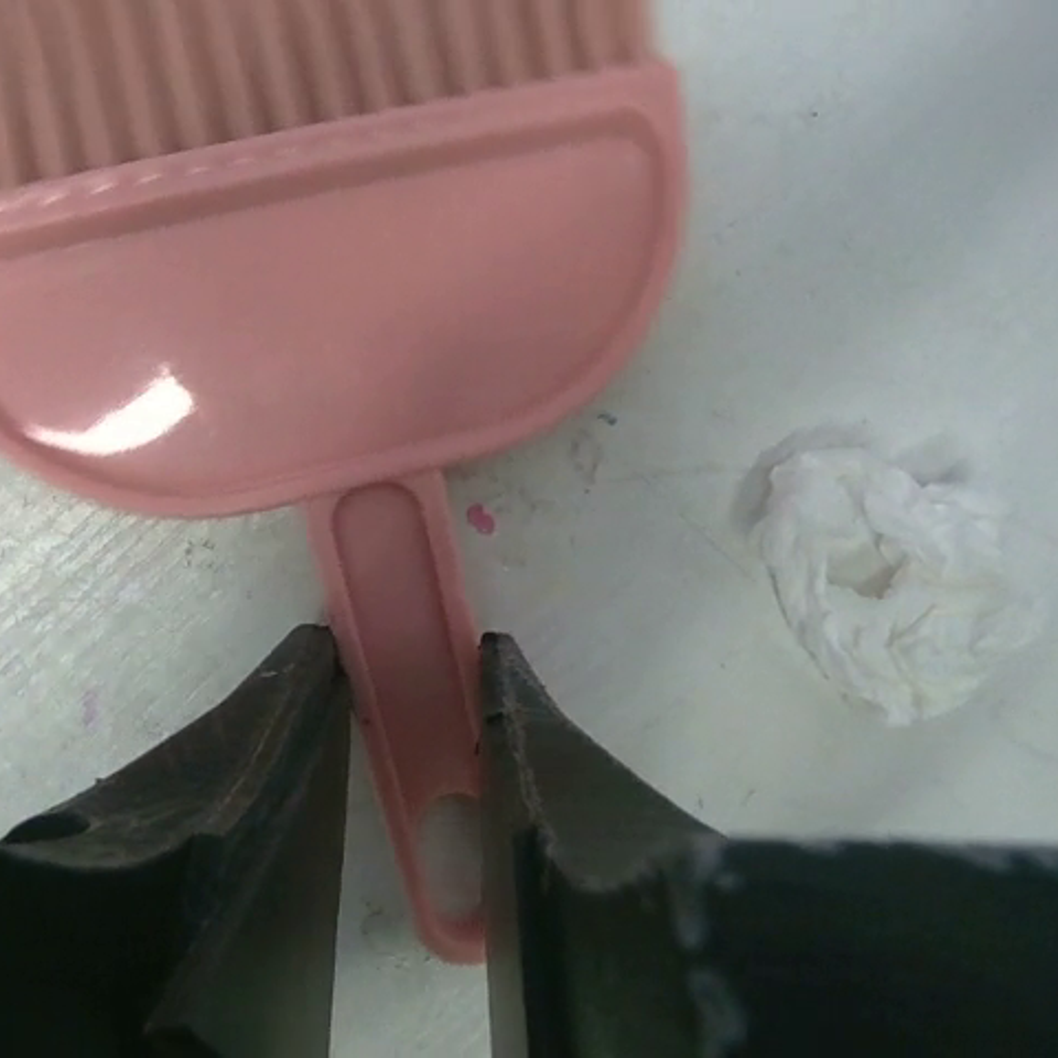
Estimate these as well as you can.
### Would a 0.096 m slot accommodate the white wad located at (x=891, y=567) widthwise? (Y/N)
Y

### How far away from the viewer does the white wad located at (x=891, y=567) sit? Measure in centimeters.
~16 cm

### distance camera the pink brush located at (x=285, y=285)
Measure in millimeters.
~140 mm

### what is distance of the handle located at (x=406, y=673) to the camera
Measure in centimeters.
~15 cm

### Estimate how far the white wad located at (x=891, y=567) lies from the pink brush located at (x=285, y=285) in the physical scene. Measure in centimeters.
~11 cm

